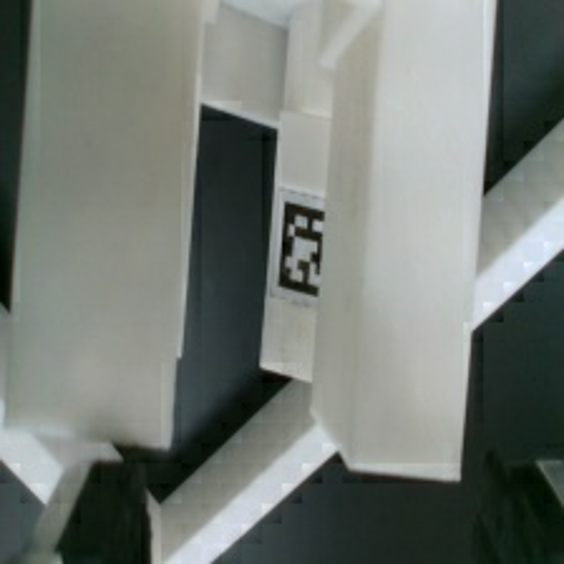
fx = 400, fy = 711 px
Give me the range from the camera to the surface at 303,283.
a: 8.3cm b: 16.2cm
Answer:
b
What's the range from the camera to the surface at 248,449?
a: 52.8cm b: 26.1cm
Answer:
b
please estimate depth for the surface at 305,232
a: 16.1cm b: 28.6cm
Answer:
a
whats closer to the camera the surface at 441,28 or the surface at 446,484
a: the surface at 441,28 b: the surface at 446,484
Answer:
a
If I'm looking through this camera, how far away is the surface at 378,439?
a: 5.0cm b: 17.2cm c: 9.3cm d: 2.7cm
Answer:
c
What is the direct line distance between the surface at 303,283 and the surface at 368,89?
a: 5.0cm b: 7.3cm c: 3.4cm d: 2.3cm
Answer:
b
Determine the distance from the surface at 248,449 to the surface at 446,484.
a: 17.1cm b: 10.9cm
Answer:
a
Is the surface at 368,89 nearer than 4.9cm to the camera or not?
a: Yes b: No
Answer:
b
